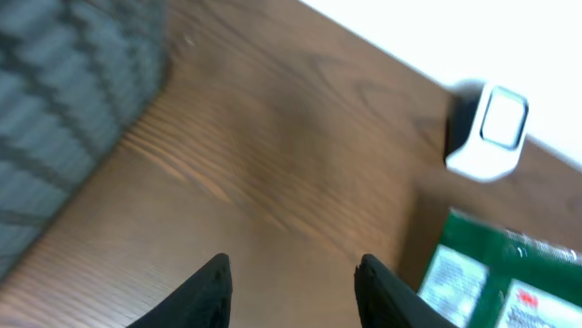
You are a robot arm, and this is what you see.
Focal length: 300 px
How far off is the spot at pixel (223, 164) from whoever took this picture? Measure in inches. approximately 14.9 in
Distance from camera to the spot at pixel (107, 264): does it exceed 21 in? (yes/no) no
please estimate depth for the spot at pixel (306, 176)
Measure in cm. approximately 40.5 cm
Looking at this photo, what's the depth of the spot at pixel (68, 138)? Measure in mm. approximately 218 mm
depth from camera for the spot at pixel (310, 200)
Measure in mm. approximately 396 mm
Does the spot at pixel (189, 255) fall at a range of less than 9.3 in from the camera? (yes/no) no
